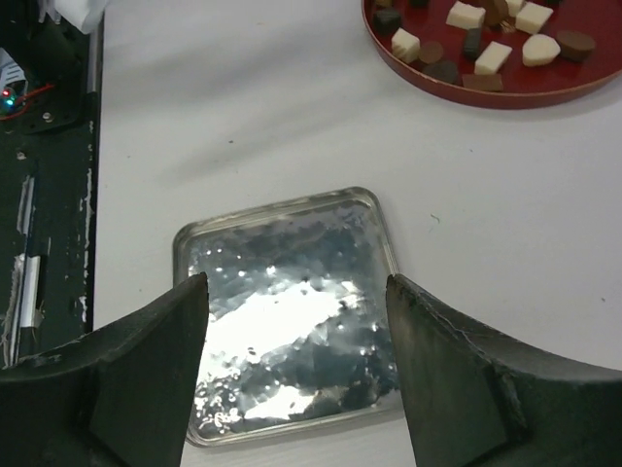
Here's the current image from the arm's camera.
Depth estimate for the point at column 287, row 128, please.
43.0 cm.

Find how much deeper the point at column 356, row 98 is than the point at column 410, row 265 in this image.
9.1 cm.

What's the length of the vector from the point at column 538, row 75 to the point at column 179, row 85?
38.2 cm.

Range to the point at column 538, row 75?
41.9 cm.

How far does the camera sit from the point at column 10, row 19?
40.6 cm.

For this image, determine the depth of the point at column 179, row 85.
47.9 cm.

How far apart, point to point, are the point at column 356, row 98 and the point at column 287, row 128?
7.9 cm.

